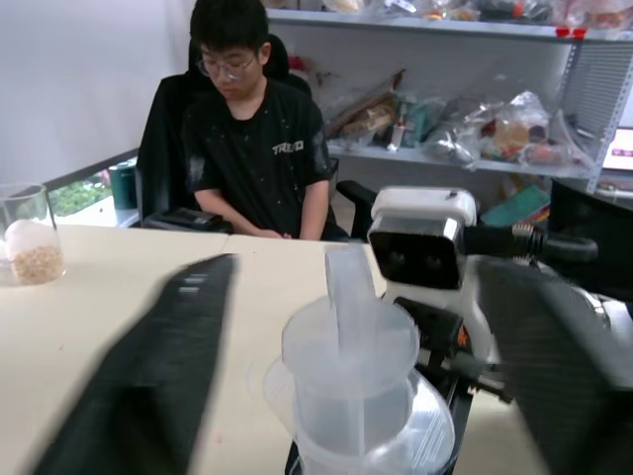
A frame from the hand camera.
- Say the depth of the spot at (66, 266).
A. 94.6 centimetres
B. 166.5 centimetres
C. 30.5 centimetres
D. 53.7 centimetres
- D. 53.7 centimetres
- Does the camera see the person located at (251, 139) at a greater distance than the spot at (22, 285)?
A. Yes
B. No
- A. Yes
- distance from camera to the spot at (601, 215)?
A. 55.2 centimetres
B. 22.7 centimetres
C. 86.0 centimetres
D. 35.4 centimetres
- C. 86.0 centimetres
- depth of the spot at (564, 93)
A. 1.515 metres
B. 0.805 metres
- A. 1.515 metres
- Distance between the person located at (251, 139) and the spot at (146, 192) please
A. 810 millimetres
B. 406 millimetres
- B. 406 millimetres
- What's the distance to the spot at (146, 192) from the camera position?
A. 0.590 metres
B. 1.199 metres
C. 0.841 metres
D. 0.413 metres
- B. 1.199 metres
